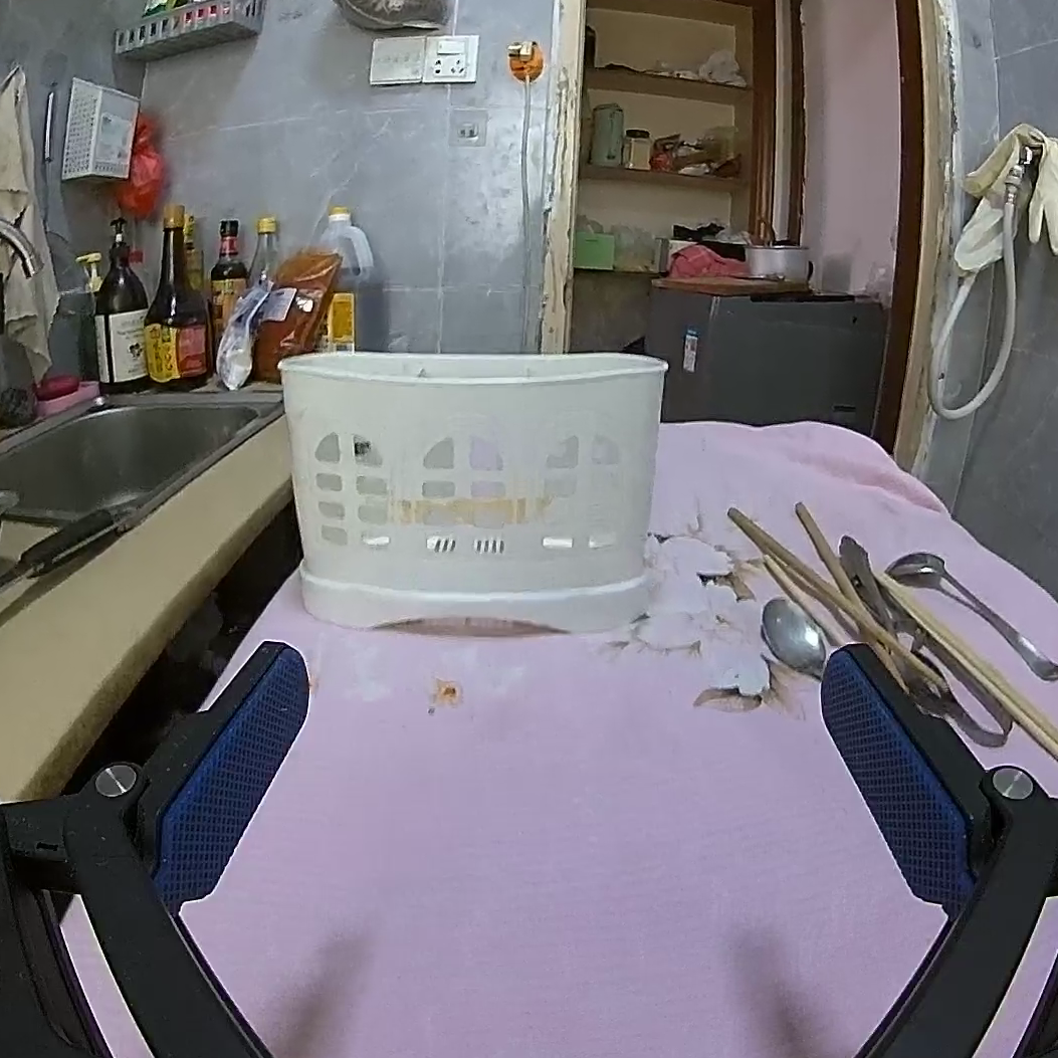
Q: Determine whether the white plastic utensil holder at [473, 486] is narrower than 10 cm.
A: no
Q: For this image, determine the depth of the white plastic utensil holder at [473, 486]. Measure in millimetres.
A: 270 mm
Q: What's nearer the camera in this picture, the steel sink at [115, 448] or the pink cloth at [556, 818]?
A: the pink cloth
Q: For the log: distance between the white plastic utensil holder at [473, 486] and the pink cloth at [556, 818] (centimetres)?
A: 14.3 cm
